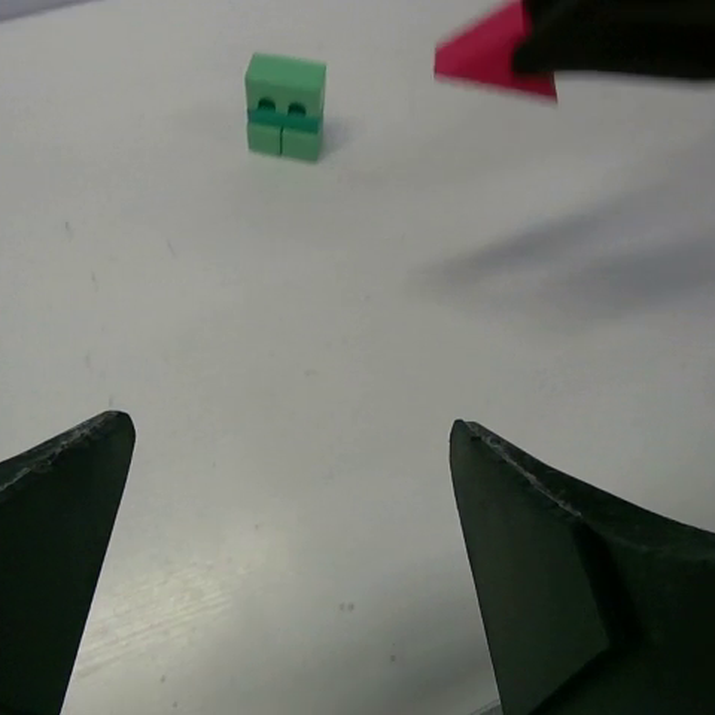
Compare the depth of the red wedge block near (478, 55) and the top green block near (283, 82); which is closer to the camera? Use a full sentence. Of the red wedge block near (478, 55) and the top green block near (283, 82), the shallower in depth is the red wedge block.
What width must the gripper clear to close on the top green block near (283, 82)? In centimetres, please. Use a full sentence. Side to side, the width of the top green block near (283, 82) is about 3.9 cm.
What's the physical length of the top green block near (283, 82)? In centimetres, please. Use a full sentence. End to end, the top green block near (283, 82) spans about 6.0 cm.
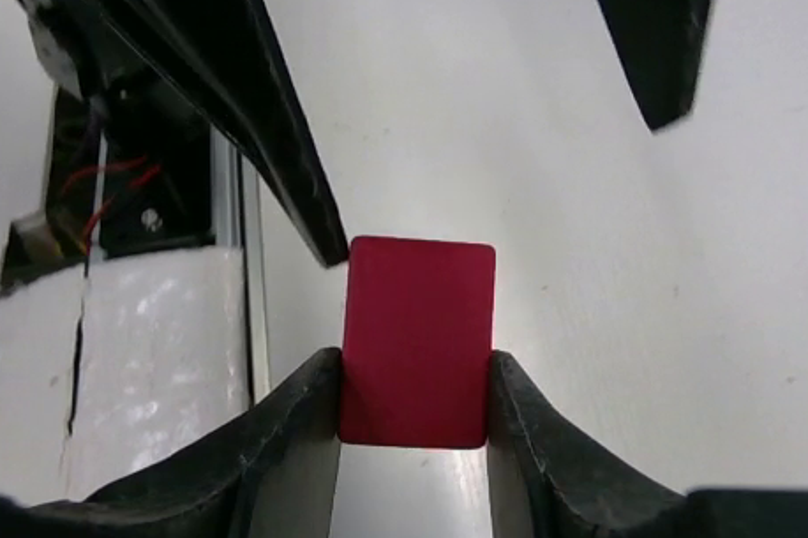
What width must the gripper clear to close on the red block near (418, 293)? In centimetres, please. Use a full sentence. Side to side, the width of the red block near (418, 293) is about 3.0 cm.
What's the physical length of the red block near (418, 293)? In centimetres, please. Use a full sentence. End to end, the red block near (418, 293) spans about 4.2 cm.
